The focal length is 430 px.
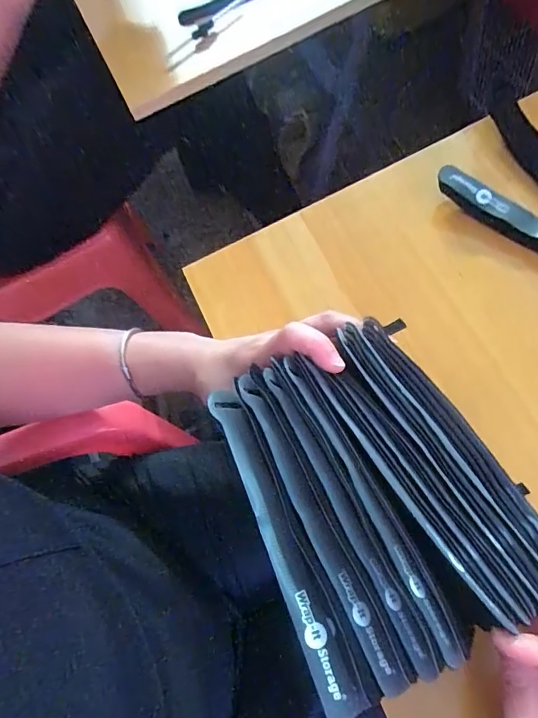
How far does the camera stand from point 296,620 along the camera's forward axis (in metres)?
0.206

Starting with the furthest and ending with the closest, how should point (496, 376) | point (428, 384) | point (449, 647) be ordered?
point (496, 376), point (428, 384), point (449, 647)

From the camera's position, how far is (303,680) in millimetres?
317

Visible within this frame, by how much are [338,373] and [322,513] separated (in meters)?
0.086

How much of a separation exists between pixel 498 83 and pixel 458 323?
61.2 cm

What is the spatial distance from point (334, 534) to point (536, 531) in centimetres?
11.0

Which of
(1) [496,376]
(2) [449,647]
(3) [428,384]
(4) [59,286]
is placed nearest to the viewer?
(2) [449,647]

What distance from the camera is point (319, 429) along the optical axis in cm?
26.1

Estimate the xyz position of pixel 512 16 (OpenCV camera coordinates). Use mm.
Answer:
(354, -458, 681)

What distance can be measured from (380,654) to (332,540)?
0.065 metres

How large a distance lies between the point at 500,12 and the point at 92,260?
0.719m

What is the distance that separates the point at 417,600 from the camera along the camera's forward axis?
0.196m

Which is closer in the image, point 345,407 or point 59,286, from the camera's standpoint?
point 345,407

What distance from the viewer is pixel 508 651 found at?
0.170 meters

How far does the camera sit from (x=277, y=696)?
31.3cm

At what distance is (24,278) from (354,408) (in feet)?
2.482

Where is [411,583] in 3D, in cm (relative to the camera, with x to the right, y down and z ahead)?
(7.7, 12.2, 20.0)

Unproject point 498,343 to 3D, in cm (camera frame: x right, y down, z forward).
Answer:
(19.0, -0.7, 33.6)

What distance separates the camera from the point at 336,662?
0.199 m

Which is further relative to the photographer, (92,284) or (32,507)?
(92,284)

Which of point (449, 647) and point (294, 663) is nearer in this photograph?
point (449, 647)

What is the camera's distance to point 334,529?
0.753ft

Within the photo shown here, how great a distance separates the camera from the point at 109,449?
1.422 feet
